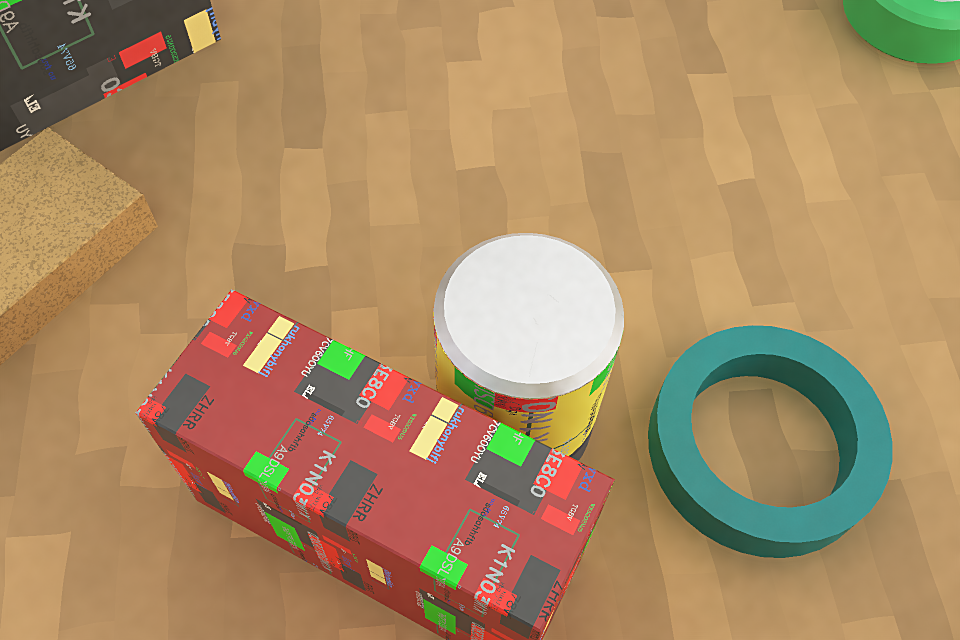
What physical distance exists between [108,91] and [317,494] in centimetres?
33.0

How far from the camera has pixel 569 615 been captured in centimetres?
42.0

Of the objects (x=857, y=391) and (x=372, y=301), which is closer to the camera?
(x=857, y=391)

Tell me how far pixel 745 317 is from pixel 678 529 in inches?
4.79

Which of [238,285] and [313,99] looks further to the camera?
[313,99]

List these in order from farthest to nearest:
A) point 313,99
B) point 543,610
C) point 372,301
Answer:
point 313,99, point 372,301, point 543,610

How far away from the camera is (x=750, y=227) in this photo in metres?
0.525

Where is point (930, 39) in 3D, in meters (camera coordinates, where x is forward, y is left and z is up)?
(0.568, -0.266, 0.166)

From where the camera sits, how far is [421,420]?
35.6 centimetres

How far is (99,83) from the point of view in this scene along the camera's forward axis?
54.8 cm

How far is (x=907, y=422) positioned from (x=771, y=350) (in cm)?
7.8

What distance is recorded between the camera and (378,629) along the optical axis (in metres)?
0.415

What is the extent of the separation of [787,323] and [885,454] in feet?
0.289

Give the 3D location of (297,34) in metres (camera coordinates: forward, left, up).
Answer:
(0.588, 0.112, 0.175)

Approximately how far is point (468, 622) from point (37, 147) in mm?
336

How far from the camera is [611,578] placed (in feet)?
1.406

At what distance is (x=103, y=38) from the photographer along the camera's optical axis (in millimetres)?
528

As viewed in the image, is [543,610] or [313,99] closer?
[543,610]

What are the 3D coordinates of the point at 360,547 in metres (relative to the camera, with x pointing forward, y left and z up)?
(0.350, 0.044, -0.083)

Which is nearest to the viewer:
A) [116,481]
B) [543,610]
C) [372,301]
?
[543,610]

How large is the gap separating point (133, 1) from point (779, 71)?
0.376 m

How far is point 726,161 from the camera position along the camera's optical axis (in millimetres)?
548

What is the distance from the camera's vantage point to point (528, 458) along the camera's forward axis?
0.349 meters
